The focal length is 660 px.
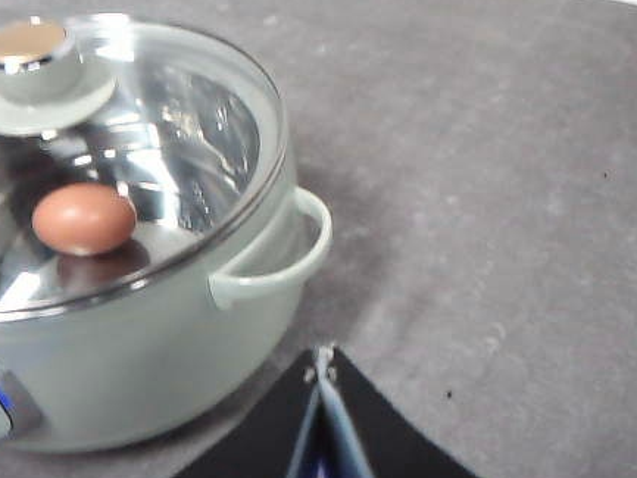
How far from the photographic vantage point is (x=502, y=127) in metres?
0.559

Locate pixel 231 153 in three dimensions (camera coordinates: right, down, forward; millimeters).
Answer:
(-53, -53, 408)

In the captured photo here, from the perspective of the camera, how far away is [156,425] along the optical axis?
1.130ft

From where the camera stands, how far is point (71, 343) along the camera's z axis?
28.6cm

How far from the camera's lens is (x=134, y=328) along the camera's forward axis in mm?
294

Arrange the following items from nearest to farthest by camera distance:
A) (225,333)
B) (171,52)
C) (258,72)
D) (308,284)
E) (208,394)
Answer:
(225,333) < (208,394) < (258,72) < (171,52) < (308,284)

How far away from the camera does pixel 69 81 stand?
31.8 cm

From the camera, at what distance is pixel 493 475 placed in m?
0.355

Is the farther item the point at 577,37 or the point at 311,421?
the point at 577,37

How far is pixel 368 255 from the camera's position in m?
0.467

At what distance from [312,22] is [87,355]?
1.625 ft

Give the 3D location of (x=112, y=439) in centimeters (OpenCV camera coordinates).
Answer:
(-10.5, 10.2, 34.0)

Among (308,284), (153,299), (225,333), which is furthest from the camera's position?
(308,284)

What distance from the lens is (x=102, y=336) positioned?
28.9 cm

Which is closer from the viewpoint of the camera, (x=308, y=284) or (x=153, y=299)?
(x=153, y=299)

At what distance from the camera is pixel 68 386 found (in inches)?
11.98

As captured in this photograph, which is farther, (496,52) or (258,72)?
(496,52)

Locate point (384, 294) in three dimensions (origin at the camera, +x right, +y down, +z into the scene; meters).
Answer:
(0.044, 0.037, 0.443)

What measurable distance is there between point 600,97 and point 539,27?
0.415 ft

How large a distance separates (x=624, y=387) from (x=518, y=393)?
0.061 m

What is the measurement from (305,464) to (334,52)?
0.590m

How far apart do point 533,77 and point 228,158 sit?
0.332 meters

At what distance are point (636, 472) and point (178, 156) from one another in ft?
1.070
